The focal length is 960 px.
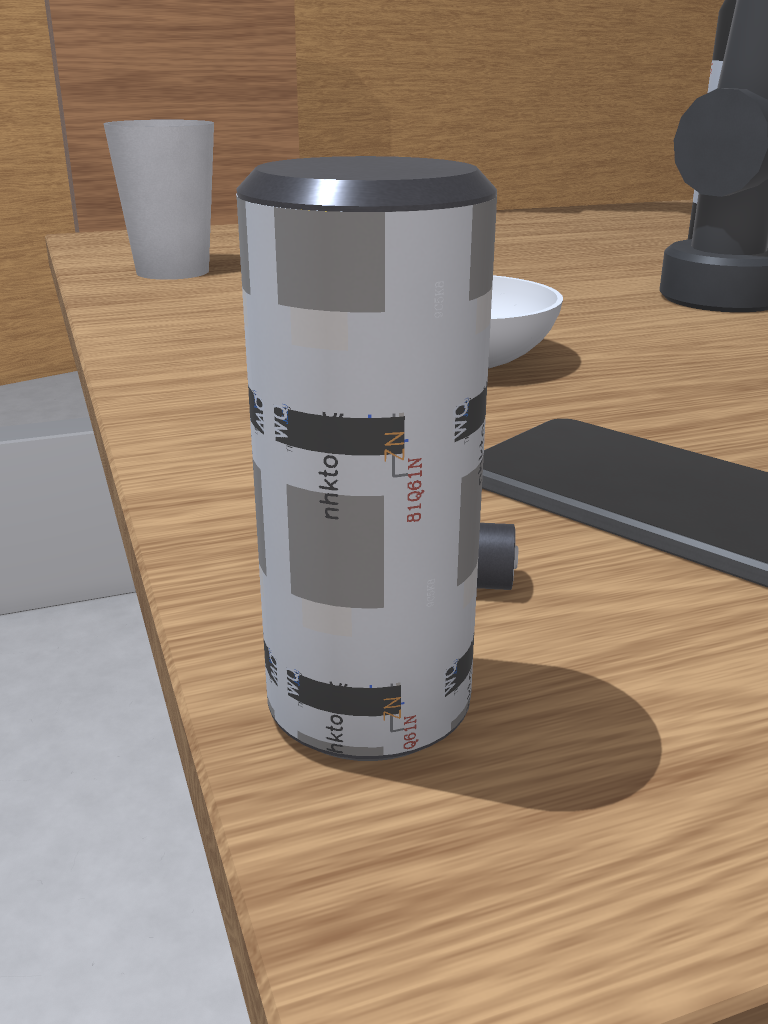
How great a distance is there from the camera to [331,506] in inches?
7.83

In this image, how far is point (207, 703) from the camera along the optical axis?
25.2 cm

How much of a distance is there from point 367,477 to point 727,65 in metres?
0.535

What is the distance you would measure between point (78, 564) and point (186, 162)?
140.5 cm

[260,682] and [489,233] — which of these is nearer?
[489,233]

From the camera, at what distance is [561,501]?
351 millimetres

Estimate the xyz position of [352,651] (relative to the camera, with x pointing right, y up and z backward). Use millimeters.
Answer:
(-7, -31, -213)

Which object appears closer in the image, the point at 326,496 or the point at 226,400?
the point at 326,496

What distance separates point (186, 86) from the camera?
2155mm

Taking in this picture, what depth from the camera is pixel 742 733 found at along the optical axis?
0.793 ft

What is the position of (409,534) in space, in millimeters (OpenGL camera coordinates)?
(5, -5, -202)

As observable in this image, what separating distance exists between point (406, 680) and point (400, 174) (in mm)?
109

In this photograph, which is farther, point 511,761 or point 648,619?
point 648,619

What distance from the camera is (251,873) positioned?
0.657 ft

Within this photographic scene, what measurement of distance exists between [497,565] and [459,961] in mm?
134

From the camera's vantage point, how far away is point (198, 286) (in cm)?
70.1

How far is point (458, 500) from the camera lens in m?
0.207

